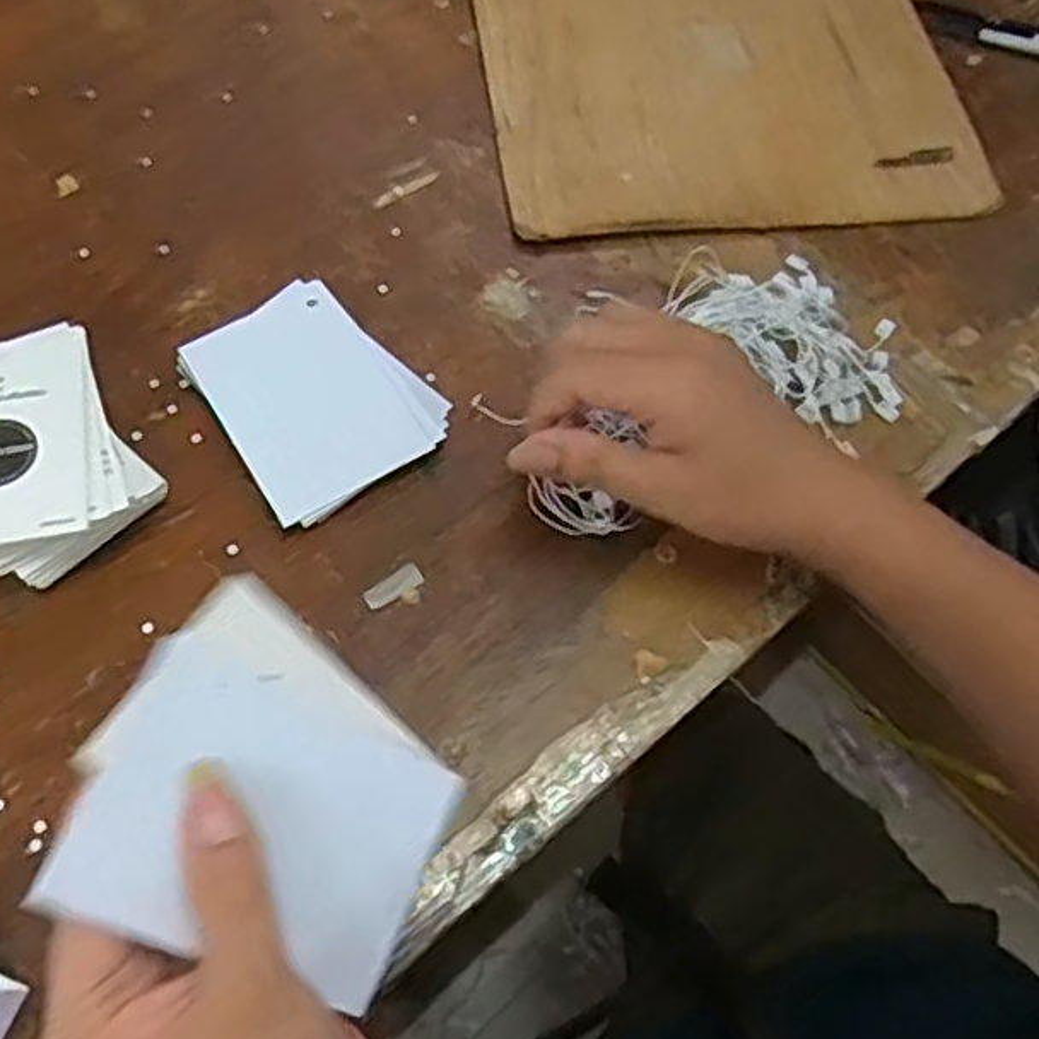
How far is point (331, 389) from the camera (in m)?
0.430
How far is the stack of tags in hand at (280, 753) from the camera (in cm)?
27.7
